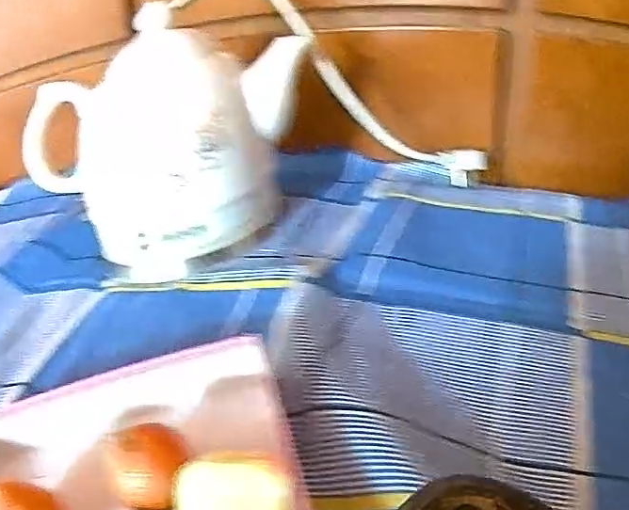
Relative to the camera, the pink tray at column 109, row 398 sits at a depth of 29.0 centimetres.
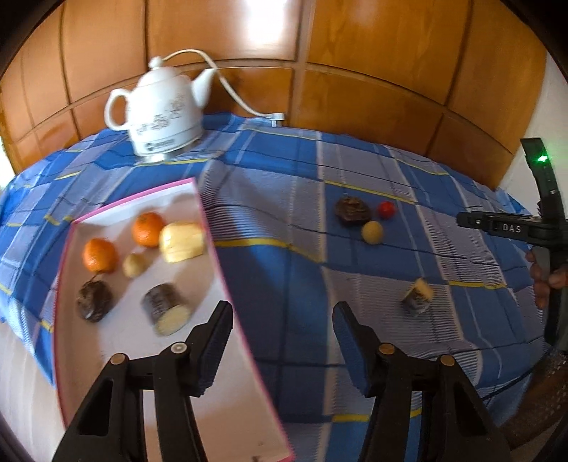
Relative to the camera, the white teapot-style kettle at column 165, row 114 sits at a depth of 27.6 centimetres.
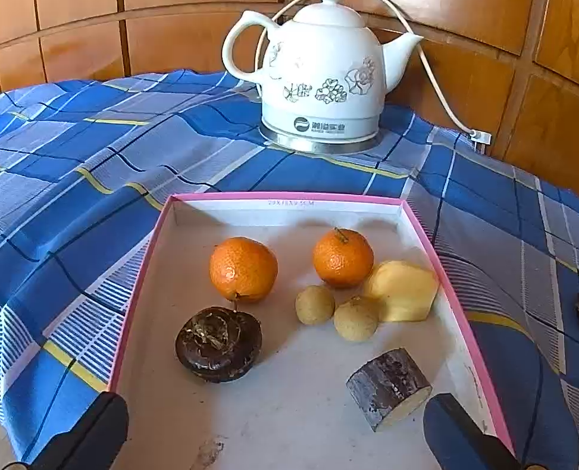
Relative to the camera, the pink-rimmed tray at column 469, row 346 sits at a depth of 18.0 centimetres.
